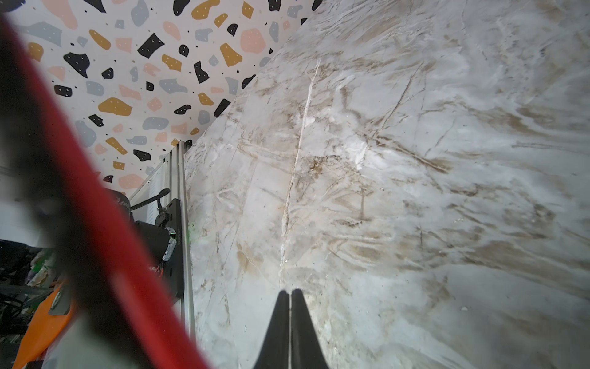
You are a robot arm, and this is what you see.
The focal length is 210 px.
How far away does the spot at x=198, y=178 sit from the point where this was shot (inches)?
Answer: 17.1 inches
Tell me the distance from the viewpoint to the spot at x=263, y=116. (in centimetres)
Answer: 39.1 centimetres
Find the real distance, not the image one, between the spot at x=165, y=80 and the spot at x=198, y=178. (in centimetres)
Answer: 25.0 centimetres
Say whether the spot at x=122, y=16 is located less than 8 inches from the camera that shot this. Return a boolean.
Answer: false
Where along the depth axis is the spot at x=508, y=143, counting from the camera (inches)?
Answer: 6.5 inches
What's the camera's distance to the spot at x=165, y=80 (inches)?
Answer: 19.4 inches
